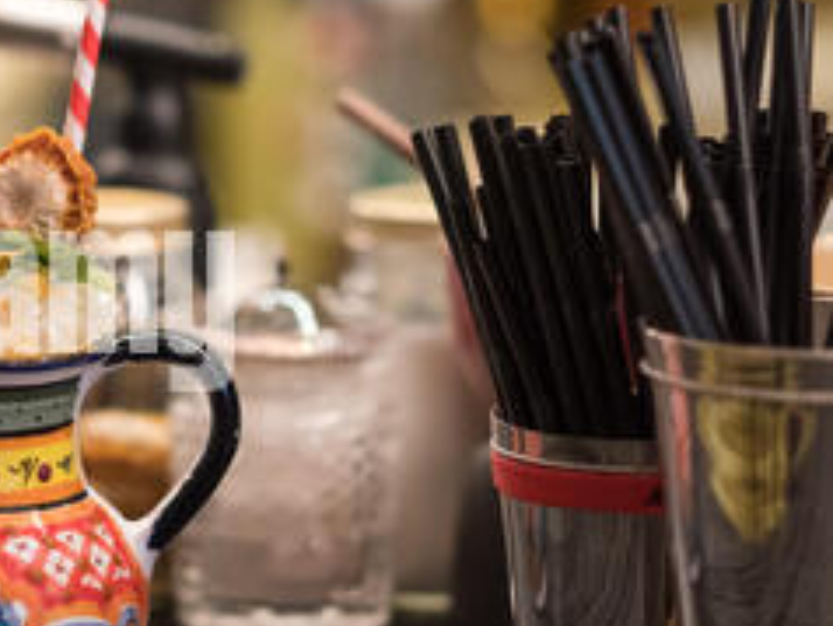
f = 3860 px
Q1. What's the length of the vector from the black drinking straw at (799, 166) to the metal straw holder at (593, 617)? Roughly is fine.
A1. 14cm.

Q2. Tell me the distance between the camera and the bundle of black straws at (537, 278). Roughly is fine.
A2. 110cm.

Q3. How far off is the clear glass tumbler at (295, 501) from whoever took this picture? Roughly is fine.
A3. 128cm.

